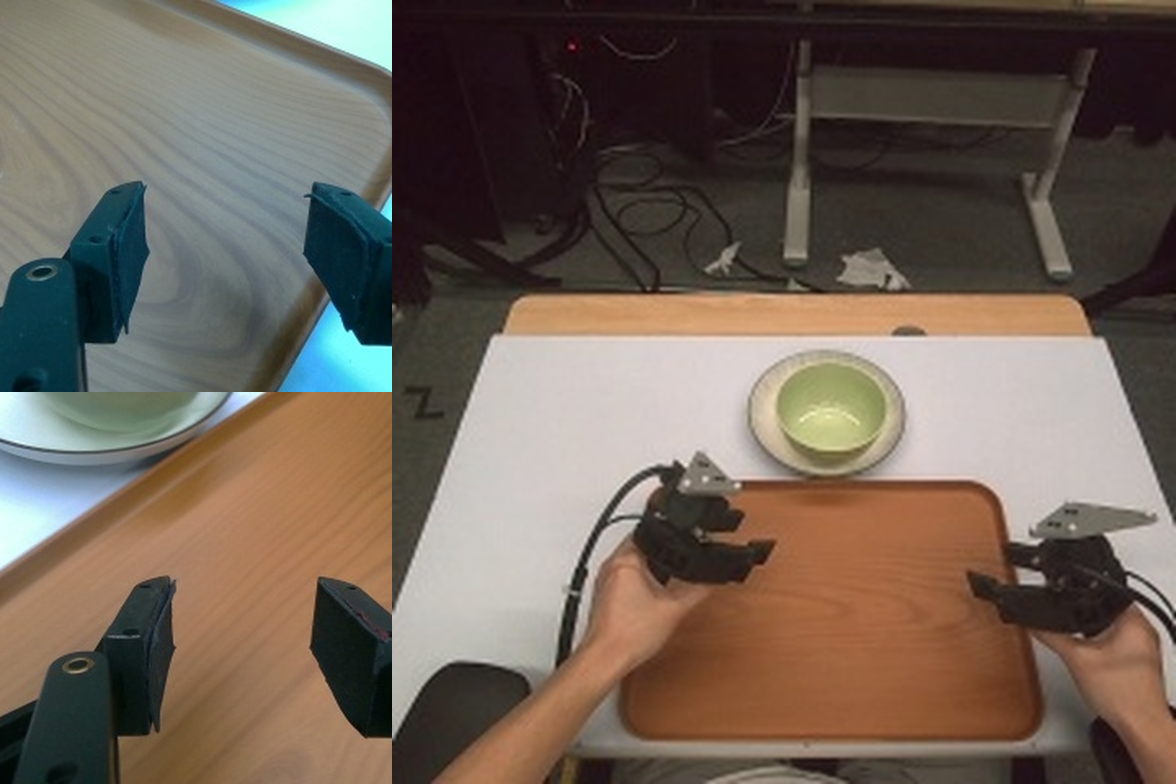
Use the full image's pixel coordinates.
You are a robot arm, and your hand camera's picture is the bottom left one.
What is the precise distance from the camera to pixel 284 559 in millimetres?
182

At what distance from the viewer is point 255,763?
0.14 m

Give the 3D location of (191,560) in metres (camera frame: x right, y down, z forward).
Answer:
(-0.002, -0.013, 0.178)

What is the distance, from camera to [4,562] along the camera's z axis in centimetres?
17.2

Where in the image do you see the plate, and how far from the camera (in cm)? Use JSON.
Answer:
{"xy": [25, 433], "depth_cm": 19.9}

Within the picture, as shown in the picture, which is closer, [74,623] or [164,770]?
[164,770]

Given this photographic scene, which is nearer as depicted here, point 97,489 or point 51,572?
point 51,572

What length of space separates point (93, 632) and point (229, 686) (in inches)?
2.52

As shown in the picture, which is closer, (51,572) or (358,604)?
(358,604)

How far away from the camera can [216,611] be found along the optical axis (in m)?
0.17

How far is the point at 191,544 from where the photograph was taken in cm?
18.2

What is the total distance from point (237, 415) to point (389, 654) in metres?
0.18

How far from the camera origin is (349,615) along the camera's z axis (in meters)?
0.08

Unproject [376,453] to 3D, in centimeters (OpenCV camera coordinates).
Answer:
(11.5, -8.6, 22.1)

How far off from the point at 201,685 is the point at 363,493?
0.15m

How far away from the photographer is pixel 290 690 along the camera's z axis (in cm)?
15.4

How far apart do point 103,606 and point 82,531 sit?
0.04 meters

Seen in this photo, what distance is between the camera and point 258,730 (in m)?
0.15

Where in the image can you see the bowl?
[116, 405]
